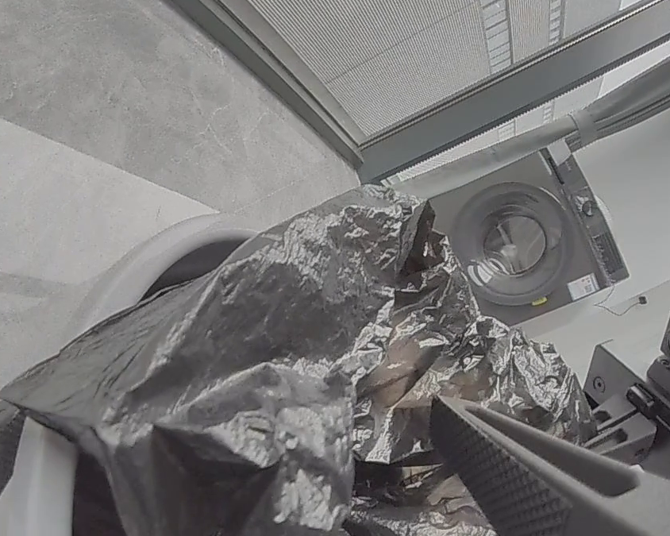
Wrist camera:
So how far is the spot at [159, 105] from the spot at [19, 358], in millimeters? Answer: 396
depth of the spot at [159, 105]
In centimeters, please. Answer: 50.6
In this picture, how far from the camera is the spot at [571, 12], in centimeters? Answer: 116.0
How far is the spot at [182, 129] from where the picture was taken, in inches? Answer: 21.5
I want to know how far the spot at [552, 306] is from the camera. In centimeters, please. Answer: 148.3
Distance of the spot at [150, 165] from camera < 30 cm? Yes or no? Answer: No.
